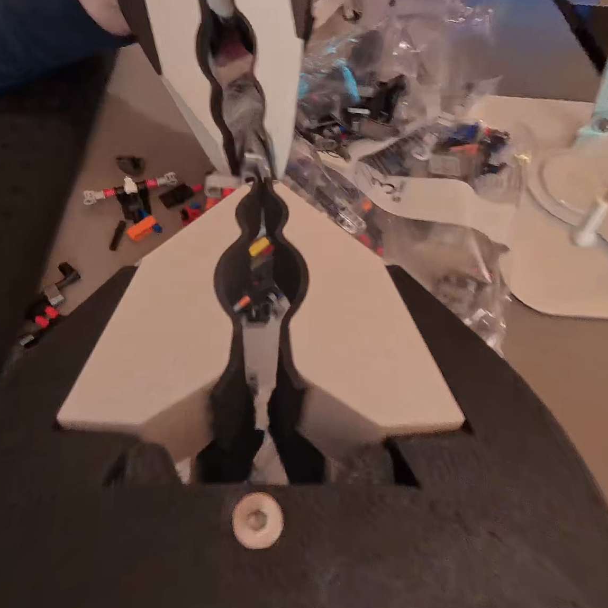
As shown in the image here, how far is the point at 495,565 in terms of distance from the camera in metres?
0.054

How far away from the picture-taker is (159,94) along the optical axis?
1.180 feet

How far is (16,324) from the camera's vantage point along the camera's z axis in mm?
256

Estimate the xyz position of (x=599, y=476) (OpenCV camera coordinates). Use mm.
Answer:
(166, 92, 286)

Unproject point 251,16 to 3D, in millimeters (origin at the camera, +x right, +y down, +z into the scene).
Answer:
(-24, -131, 171)

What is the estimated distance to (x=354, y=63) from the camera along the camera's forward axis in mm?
333

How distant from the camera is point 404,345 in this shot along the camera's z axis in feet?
0.267

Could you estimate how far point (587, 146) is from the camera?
1.281 feet

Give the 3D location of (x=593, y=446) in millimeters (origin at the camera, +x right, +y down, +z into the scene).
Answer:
(169, 78, 292)

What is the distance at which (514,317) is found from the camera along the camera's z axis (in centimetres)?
32.0

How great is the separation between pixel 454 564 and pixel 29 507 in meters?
0.051

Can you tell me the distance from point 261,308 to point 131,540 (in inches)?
9.37

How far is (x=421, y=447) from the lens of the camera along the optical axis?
6.8 cm

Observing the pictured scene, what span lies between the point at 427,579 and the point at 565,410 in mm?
288

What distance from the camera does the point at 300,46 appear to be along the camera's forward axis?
0.573 ft
